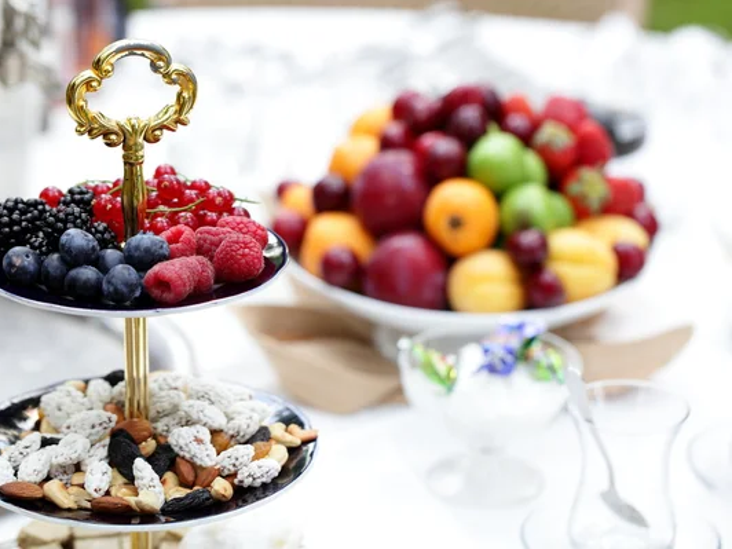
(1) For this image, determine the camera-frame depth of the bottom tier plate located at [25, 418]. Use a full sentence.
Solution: From the viewpoint of this photo, the bottom tier plate located at [25, 418] is 87.2 cm away.
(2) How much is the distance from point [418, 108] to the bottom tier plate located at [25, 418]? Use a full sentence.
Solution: Point [418, 108] and the bottom tier plate located at [25, 418] sit about 44.7 cm from each other.
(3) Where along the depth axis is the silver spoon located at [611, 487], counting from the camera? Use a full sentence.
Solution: The silver spoon located at [611, 487] appears at a camera distance of 93.5 cm.
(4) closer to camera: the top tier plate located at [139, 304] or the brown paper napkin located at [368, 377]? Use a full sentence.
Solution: Of the two, the top tier plate located at [139, 304] and the brown paper napkin located at [368, 377], the one nearest the camera is the top tier plate.
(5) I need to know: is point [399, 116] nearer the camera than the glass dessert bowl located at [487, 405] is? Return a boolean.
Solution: False
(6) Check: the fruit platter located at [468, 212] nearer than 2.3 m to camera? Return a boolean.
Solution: True
